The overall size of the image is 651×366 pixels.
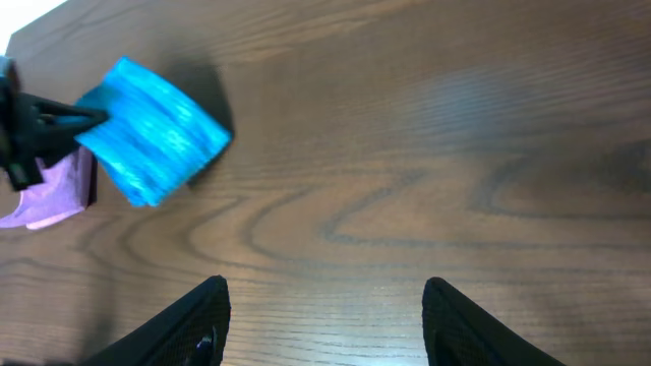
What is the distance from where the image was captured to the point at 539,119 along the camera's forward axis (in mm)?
263

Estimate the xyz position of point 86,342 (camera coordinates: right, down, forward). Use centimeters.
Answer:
(-30.6, 20.9, 42.4)

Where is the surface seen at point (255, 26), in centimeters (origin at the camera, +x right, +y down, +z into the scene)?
(-8.9, -20.6, 43.8)

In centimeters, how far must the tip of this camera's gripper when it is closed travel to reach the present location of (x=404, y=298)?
20.0

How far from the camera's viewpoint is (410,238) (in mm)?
282

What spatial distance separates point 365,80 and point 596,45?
19.1 centimetres

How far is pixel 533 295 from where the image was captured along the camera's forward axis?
0.771 feet

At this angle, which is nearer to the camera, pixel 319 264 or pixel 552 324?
pixel 552 324

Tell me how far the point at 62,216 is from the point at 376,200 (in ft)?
1.611

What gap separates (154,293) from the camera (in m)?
0.395

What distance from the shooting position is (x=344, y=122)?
1.118 ft

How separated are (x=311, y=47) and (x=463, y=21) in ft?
0.540

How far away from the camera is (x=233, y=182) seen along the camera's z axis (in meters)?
0.385

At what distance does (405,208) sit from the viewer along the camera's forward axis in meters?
0.291

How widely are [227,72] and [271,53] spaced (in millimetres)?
69

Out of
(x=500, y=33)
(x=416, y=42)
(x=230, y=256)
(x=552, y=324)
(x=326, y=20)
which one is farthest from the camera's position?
(x=326, y=20)

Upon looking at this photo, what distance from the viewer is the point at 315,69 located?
14.75 inches

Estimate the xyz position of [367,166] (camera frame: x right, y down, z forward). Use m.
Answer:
(0.043, -0.015, 0.317)

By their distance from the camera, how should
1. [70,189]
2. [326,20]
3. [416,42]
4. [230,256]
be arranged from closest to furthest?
[416,42]
[230,256]
[326,20]
[70,189]

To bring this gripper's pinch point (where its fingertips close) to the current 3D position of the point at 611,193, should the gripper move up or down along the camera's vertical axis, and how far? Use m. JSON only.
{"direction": "up", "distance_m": 0.026}

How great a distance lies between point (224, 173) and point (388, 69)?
0.220 m

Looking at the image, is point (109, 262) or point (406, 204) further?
point (109, 262)

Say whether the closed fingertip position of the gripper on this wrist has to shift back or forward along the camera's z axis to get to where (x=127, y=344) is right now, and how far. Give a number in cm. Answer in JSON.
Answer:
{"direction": "back", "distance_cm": 3.2}

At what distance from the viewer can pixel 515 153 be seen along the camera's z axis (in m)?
0.264

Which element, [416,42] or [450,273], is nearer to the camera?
[450,273]

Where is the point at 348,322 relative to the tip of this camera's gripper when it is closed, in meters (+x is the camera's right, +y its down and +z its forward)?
(0.023, 0.088, 0.192)

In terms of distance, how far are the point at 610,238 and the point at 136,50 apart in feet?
2.175
